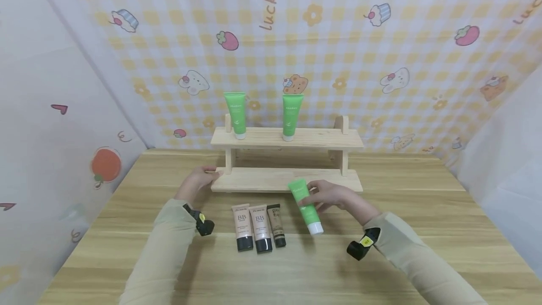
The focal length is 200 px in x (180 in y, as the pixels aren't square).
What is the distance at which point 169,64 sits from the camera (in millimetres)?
464

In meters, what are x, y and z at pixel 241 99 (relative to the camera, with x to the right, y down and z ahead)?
(-0.070, -0.126, 0.424)

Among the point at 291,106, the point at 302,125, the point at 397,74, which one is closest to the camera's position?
the point at 291,106

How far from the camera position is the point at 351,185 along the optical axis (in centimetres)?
50.4

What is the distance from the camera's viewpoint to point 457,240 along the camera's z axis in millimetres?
447

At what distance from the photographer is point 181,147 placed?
663 millimetres

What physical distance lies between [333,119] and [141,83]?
528mm

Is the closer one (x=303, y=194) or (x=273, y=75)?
(x=303, y=194)

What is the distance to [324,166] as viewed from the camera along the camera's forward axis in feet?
1.955

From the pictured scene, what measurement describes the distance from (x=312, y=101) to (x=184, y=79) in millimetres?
336

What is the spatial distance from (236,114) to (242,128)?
0.164 feet

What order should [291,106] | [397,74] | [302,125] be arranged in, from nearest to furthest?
1. [291,106]
2. [397,74]
3. [302,125]

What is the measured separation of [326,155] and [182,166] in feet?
1.502

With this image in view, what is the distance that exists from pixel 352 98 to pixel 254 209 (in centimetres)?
42.0

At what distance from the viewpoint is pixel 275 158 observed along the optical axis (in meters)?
0.634

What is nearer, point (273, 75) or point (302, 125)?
point (273, 75)

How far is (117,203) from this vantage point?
1.672 feet

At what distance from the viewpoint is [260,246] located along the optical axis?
447 mm

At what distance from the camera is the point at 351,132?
53.6cm

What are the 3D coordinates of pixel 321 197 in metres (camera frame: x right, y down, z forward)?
(0.093, 0.098, 0.387)

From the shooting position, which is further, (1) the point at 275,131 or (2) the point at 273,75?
(1) the point at 275,131

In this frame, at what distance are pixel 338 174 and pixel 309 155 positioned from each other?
0.438 ft

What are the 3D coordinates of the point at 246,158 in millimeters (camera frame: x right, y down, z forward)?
(-87, 20, 634)
